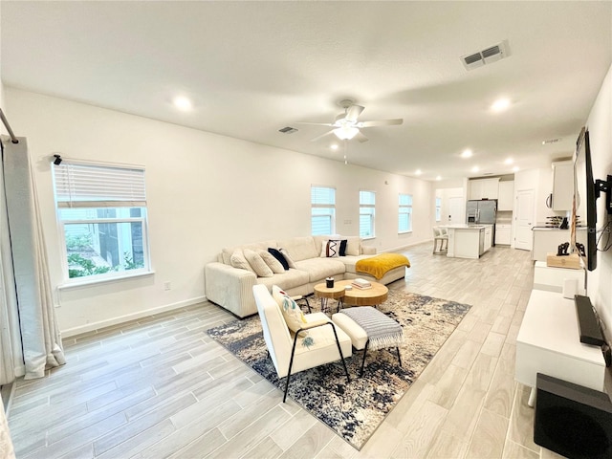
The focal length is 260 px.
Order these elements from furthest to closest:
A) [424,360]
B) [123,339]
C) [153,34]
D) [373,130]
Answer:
[373,130], [123,339], [424,360], [153,34]

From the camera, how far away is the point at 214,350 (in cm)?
273

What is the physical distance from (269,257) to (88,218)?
2389 mm

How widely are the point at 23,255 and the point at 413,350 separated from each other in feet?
12.5

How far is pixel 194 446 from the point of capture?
1.63 m

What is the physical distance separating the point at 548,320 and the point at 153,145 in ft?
16.0

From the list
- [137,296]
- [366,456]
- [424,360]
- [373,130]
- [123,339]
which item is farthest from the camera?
[373,130]

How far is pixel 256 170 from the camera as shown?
4879 millimetres

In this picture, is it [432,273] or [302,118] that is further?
[432,273]

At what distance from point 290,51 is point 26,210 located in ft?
9.00

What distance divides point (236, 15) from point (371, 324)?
8.76 ft

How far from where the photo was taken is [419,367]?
2377 millimetres

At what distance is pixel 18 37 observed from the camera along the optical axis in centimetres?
194

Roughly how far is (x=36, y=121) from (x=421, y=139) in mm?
5502

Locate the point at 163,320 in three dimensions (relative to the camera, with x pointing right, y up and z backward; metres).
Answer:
(-1.95, -1.24, -3.48)

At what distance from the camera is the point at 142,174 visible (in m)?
3.55

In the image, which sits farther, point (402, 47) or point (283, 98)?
point (283, 98)

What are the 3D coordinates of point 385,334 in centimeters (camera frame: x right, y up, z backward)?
(71, -94, -228)

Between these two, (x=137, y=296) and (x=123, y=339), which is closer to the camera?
(x=123, y=339)

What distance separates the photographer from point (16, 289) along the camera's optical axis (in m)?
2.29

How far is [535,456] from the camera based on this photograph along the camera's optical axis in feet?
5.00

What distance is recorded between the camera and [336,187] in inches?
264

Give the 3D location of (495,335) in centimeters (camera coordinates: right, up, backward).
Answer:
(221, -123, -297)
